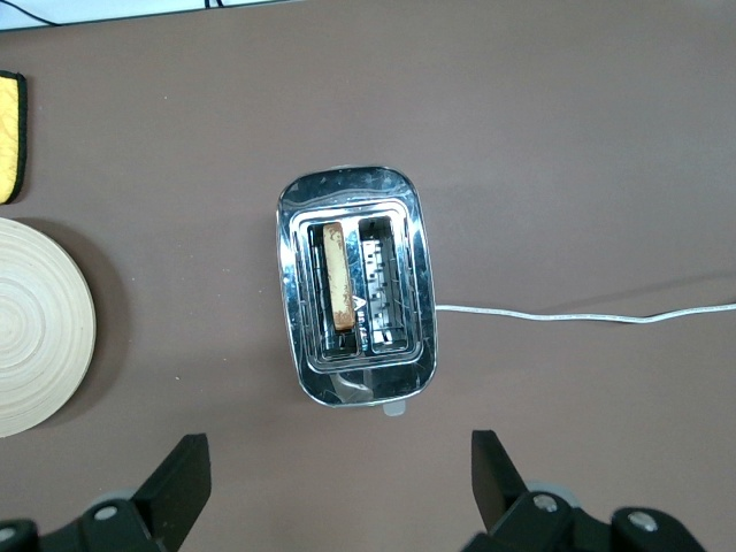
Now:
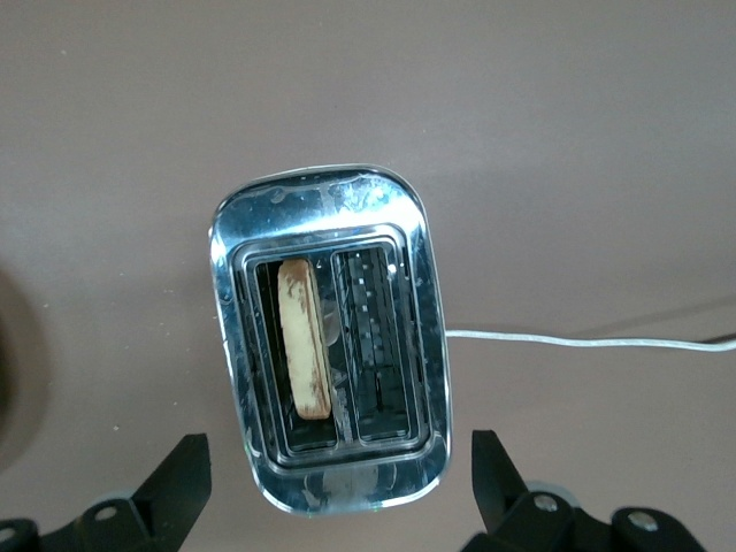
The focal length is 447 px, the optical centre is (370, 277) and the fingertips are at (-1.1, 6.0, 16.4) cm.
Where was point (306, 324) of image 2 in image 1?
[342, 256]
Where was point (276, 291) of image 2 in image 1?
[321, 241]
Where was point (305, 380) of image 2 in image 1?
[340, 292]
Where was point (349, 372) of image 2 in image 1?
[366, 301]
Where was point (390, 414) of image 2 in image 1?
[393, 342]
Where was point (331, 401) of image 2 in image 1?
[354, 320]
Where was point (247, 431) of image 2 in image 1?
[295, 342]
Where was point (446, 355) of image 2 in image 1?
[433, 298]
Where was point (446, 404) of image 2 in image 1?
[433, 326]
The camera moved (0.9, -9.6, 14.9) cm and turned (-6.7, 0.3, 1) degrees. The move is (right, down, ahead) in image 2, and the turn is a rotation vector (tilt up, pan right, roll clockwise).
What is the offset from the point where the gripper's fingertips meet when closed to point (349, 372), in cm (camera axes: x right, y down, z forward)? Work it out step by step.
In image 1: (366, 301)
Lens distortion: small
Corrected for the turn = (366, 301) rotated by (6.7, -0.3, -1) degrees = (364, 249)
Disparity in y = 249 - 372 = -123 px
Pixels from centre = 249 - 277 = -28 px
Depth = (focal length · move down - pixels from centre · move ahead) / disparity = (447 · (-9.6) - (-28) · 14.9) / (-123) = (-4291.2 - (-417.2)) / (-123) = -3874 / (-123) = 31.5 cm
Right of the camera = (x - centre x) · depth / focal length = (349 - 370) · 31.5 / 447 = -1.5 cm
Down from the camera = (y - centre y) · depth / focal length = (372 - 277) · 31.5 / 447 = 6.7 cm
Offset = (right, down, depth) - fingertips = (-1.5, 6.7, 31.5) - (-1.1, 6.0, 16.4) = (-0.4, 0.7, 15.1) cm
Is that point where the fingertips would close? no
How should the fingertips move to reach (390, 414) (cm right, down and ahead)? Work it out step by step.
In image 1: (393, 342)
Lens distortion: small
Corrected for the turn = (393, 342) rotated by (6.7, -0.3, -1) degrees = (391, 289)
Disparity in y = 289 - 414 = -125 px
Pixels from centre = 289 - 277 = 12 px
Depth = (focal length · move down - pixels from centre · move ahead) / disparity = (447 · (-9.6) - 12 · 14.9) / (-125) = (-4291.2 - 178.8) / (-125) = -4470 / (-125) = 35.8 cm
Right of the camera = (x - centre x) · depth / focal length = (390 - 370) · 35.8 / 447 = 1.6 cm
Down from the camera = (y - centre y) · depth / focal length = (414 - 277) · 35.8 / 447 = 11.0 cm
Offset = (right, down, depth) - fingertips = (1.6, 11.0, 35.8) - (-1.1, 6.0, 16.4) = (2.7, 5.0, 19.4) cm
Is that point where the fingertips would close? no
